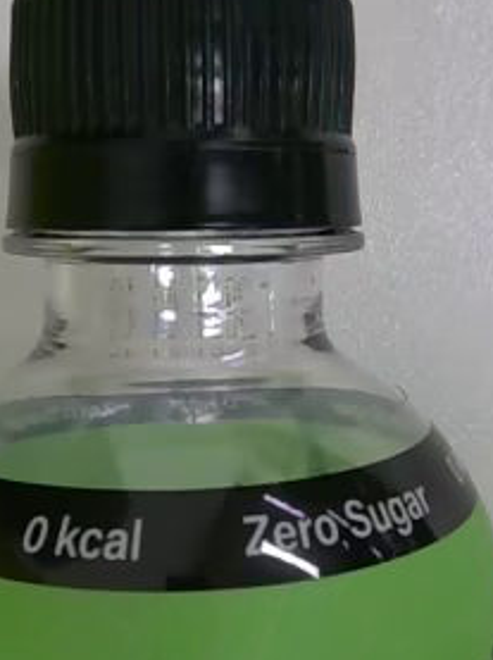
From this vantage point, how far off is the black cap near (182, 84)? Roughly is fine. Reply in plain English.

From the lens, the black cap near (182, 84) is about 0.09 m away.

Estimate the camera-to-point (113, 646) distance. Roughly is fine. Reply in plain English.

The estimated depth of point (113, 646) from the camera is 0.08 m.

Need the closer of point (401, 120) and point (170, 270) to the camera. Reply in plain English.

Comparing how far point (401, 120) and point (170, 270) are from the camera, the nearer is point (170, 270).

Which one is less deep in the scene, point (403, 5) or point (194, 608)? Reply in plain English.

Out of point (403, 5) and point (194, 608), closest to the camera is point (194, 608).

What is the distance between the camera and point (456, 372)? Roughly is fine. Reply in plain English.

The distance from the camera to point (456, 372) is 0.15 m.

